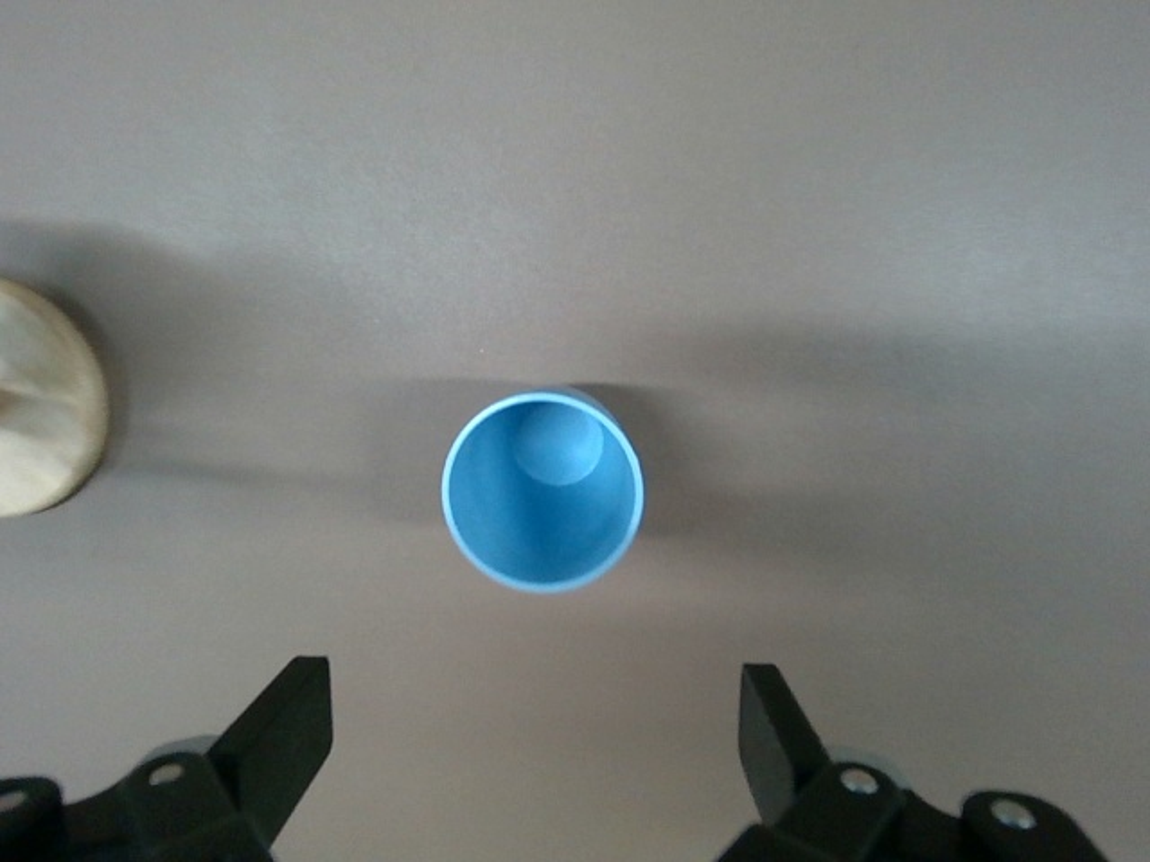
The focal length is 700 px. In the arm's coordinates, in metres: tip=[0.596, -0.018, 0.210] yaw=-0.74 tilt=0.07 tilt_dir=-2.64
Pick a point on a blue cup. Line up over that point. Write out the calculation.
Blue cup: pixel (541, 471)
Going straight down, the gripper lands at: (569, 501)
Error right in the image ~ -0.015 m
Error up in the image ~ 0.012 m
Image right, in the arm's axes = (cos(yaw), sin(yaw)) = (cos(-0.74), sin(-0.74)) = (0.738, -0.674)
Image up, in the arm's axes = (-sin(yaw), cos(yaw)) = (0.674, 0.738)
Move = error right * image right + error up * image up = -0.015 * (0.738, -0.674) + 0.012 * (0.674, 0.738) = (-0.003, 0.019) m
Target = tip + move = (0.596, -0.018) + (-0.003, 0.019) = (0.593, 0.001) m
Length of the move = sqrt((-0.003)**2 + 0.019**2) = 0.019 m
Already lined up (within 0.02 m)? 0.019 < 0.02, so yes
